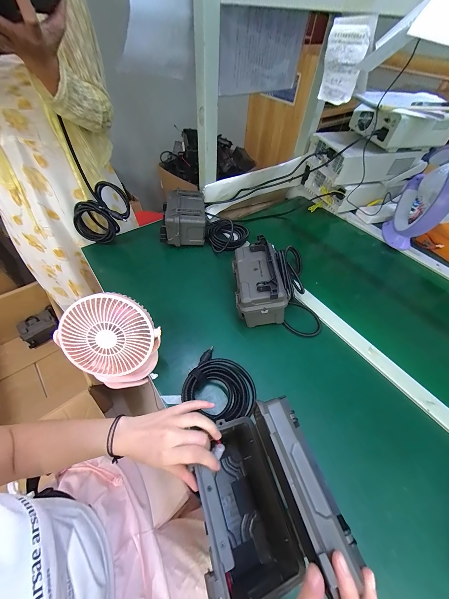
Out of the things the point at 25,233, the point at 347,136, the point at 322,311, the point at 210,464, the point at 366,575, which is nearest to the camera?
the point at 366,575

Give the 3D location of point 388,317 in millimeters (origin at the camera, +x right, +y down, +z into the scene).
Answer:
(659, 72, 918)

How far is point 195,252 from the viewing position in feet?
2.322

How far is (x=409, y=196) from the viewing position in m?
0.768

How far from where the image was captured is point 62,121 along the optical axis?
19.28 inches

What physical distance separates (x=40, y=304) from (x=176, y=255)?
39.45 inches

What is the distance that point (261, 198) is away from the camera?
93.4 cm

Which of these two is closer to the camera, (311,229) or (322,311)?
(322,311)

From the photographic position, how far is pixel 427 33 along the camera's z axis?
138.5 cm

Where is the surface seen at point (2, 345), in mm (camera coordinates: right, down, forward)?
(-1146, 238, 1182)

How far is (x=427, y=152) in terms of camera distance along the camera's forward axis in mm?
753

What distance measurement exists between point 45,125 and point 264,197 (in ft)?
2.313

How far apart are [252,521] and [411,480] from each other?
0.274 meters

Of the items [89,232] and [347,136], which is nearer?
[89,232]

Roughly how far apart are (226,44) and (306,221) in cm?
56.7

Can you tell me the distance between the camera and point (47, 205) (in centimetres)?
62.0

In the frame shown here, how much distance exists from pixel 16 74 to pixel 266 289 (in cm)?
68.5

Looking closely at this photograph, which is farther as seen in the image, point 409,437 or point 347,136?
point 347,136

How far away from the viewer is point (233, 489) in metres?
0.354

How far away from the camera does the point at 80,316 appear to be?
1.235 feet

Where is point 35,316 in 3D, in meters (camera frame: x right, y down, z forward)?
(-1.019, 0.091, 1.236)

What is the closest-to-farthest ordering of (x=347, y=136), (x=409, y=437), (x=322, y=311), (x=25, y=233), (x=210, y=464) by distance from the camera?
(x=210, y=464), (x=409, y=437), (x=322, y=311), (x=25, y=233), (x=347, y=136)

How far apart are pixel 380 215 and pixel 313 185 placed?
27.7 cm
